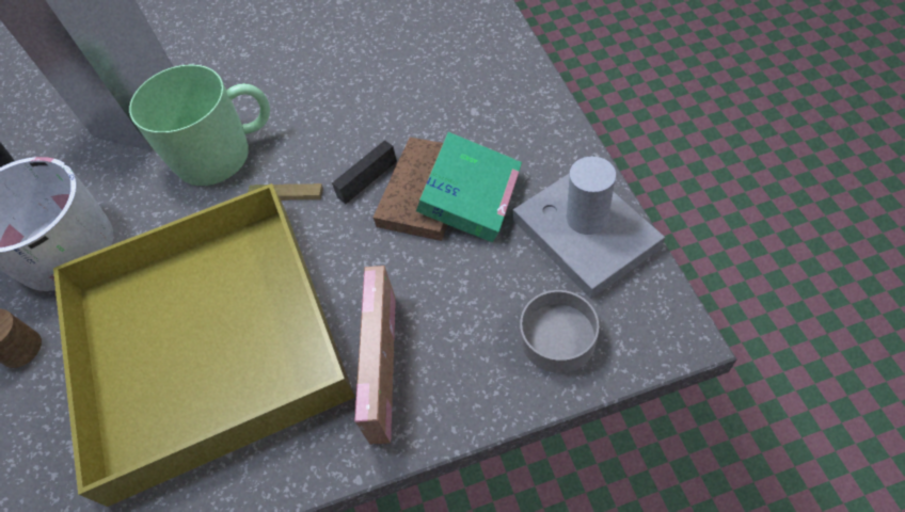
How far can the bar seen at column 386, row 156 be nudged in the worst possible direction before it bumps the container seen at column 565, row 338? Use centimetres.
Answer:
21.2 cm
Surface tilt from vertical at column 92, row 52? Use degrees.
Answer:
0°
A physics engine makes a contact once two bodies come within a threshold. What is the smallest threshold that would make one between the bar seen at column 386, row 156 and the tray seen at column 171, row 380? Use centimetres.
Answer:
5.1 cm
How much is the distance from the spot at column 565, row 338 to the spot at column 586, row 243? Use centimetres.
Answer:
8.7 cm
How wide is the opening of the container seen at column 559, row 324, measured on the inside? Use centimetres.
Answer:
5.9 cm
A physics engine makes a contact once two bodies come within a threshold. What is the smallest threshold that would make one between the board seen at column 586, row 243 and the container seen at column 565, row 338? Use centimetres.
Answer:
1.6 cm
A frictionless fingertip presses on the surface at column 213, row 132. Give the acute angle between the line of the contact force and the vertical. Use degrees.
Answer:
89°
